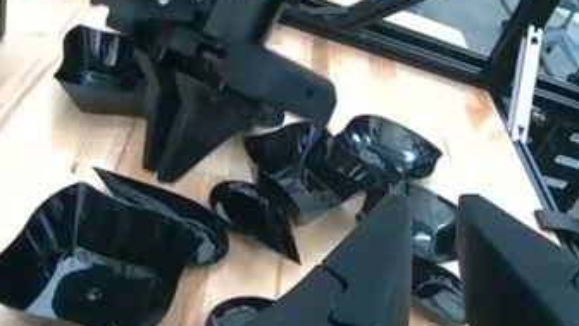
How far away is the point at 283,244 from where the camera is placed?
0.411m

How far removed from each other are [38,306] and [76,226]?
49 mm

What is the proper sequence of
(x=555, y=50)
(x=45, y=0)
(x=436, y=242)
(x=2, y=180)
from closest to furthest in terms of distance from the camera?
(x=2, y=180)
(x=436, y=242)
(x=45, y=0)
(x=555, y=50)

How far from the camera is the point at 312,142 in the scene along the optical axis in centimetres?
47.2

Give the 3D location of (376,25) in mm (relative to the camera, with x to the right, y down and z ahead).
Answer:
(117, -184, 728)

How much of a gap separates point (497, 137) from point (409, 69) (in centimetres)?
14.7

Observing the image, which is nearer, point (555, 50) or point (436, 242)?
point (436, 242)

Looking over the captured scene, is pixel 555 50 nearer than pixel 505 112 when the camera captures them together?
No

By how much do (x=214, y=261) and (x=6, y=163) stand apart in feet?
0.502

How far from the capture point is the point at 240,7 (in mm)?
308

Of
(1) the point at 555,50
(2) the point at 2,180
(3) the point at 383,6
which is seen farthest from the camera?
(1) the point at 555,50

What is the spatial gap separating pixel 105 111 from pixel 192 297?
181 millimetres

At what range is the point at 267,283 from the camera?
384 mm

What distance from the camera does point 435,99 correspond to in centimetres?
66.7

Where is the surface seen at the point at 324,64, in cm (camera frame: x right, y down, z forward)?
(4.2, -11.4, 64.6)

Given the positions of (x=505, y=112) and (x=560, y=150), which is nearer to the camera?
(x=505, y=112)

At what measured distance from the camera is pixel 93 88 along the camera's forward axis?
1.476ft

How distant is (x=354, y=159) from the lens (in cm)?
46.2

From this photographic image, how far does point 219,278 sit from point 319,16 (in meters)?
0.413

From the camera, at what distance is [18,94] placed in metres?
0.459

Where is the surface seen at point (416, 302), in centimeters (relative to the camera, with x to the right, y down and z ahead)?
(9.3, 10.1, 40.2)

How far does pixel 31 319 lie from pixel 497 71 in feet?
1.977

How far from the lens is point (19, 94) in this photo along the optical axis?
1.510 ft
